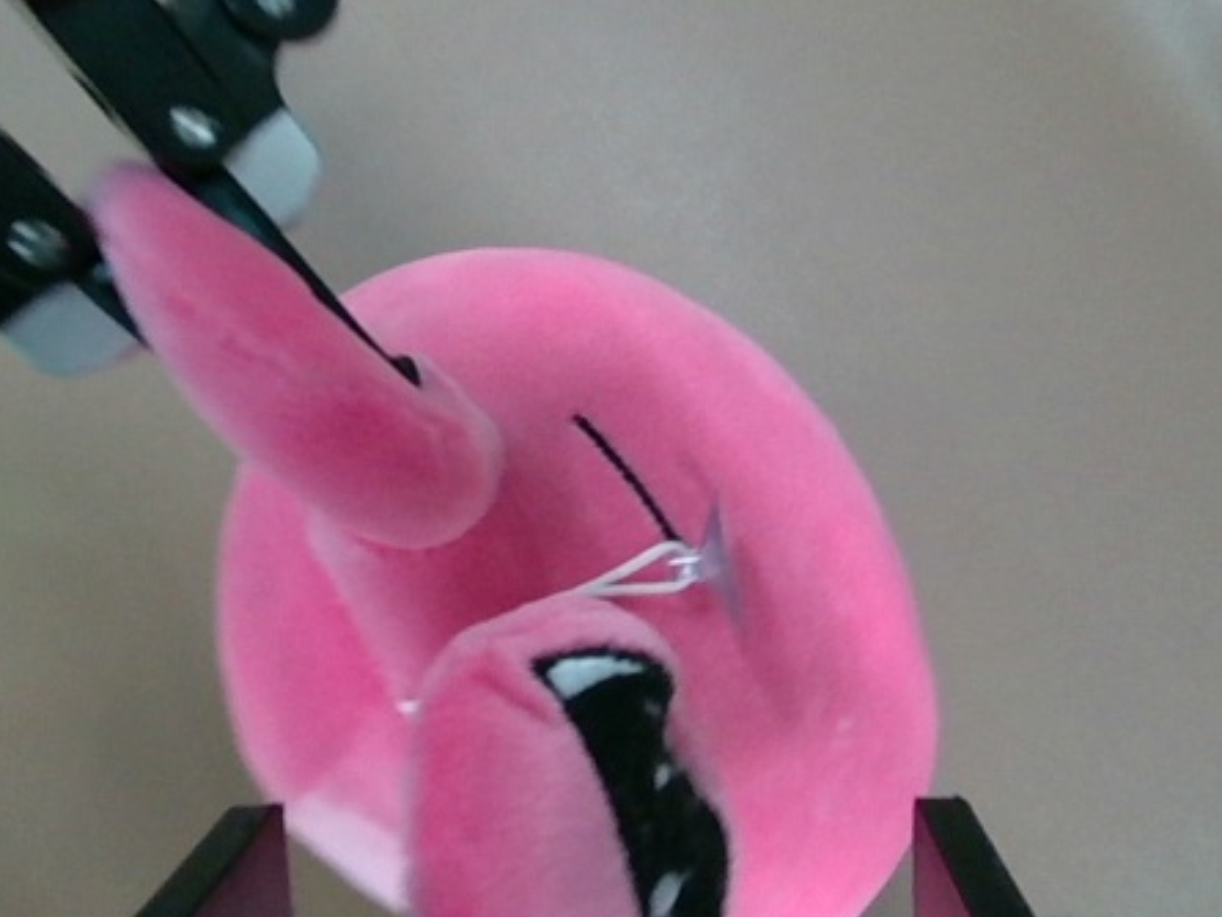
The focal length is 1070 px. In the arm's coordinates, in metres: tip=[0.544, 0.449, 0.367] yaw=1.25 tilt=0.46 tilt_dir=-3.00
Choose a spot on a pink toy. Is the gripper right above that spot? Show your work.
Pink toy: pixel (569, 641)
Going straight down, the gripper lands at: (601, 819)
Gap right in the picture ~ -0.003 m
Gap up in the picture ~ 0.027 m
Picture right, in the arm's axes = (cos(yaw), sin(yaw)) = (cos(1.25), sin(1.25)) = (0.315, 0.949)
Picture up, in the arm's axes = (-sin(yaw), cos(yaw)) = (-0.949, 0.315)
Move = gap right * picture right + gap up * picture up = -0.003 * (0.315, 0.949) + 0.027 * (-0.949, 0.315) = (-0.027, 0.006) m
New position = tip + move = (0.544, 0.449) + (-0.027, 0.006) = (0.517, 0.455) m
Length of the move = sqrt((-0.027)**2 + 0.006**2) = 0.028 m
Lined up (within 0.02 m)? 0.028 >= 0.02, so no
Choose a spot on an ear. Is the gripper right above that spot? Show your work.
Ear: pixel (394, 457)
Going straight down, the gripper lands at: (601, 819)
Gap right in the picture ~ -0.033 m
Gap up in the picture ~ 0.058 m
Picture right, in the arm's axes = (cos(yaw), sin(yaw)) = (cos(1.25), sin(1.25)) = (0.315, 0.949)
Picture up, in the arm's axes = (-sin(yaw), cos(yaw)) = (-0.949, 0.315)
Move = gap right * picture right + gap up * picture up = -0.033 * (0.315, 0.949) + 0.058 * (-0.949, 0.315) = (-0.065, -0.013) m
New position = tip + move = (0.544, 0.449) + (-0.065, -0.013) = (0.479, 0.436) m
Length of the move = sqrt((-0.065)**2 + (-0.013)**2) = 0.066 m
Lined up (within 0.02 m)? 0.066 >= 0.02, so no
